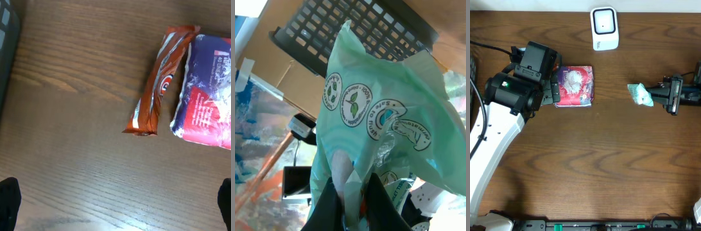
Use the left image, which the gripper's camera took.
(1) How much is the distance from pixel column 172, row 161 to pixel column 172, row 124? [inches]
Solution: 2.6 inches
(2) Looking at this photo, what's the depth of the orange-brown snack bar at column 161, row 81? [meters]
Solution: 0.291 meters
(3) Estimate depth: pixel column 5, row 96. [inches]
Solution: 13.6 inches
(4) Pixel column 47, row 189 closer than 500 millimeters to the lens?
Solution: yep
